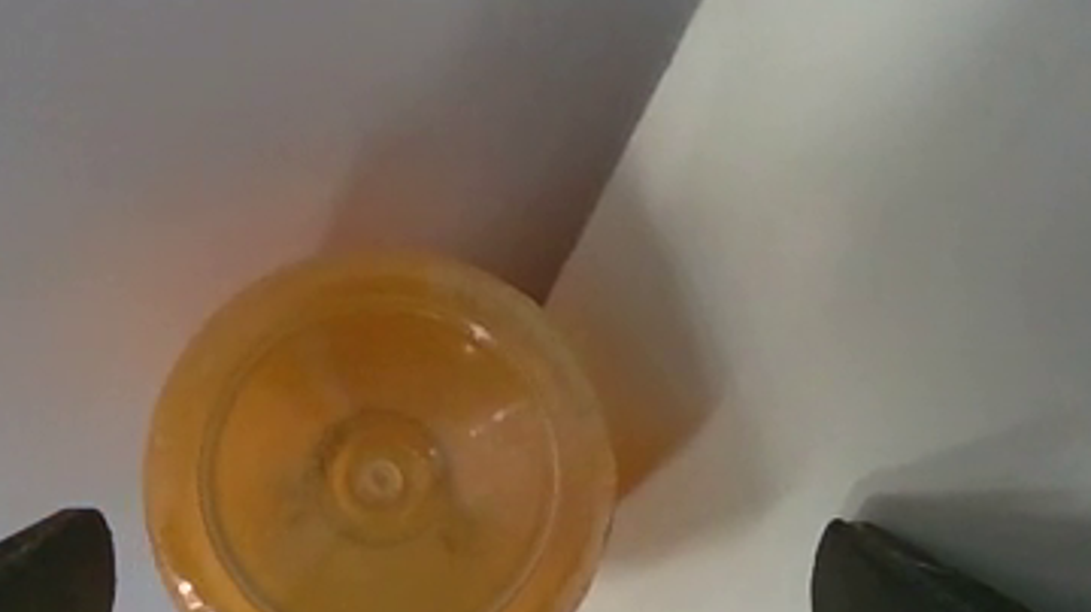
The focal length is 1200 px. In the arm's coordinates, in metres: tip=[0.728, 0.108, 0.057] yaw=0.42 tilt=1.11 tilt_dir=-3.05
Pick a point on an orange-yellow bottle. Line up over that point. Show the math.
Orange-yellow bottle: at (383, 465)
Spot straight below the gripper: (529, 521)
Gap right in the image: about -0.015 m
Gap up in the image: about 0.004 m
Image right, in the arm's axes = (cos(yaw), sin(yaw)) = (cos(0.42), sin(0.42)) = (0.913, 0.408)
Image up, in the arm's axes = (-sin(yaw), cos(yaw)) = (-0.408, 0.913)
Move = gap right * image right + gap up * image up = -0.015 * (0.913, 0.408) + 0.004 * (-0.408, 0.913) = (-0.015, -0.002) m
Target = tip + move = (0.728, 0.108) + (-0.015, -0.002) = (0.713, 0.106) m
Length of the move = sqrt((-0.015)^2 + (-0.002)^2) = 0.015 m
Lined up already (within 0.02 m)? 0.015 < 0.02, so yes
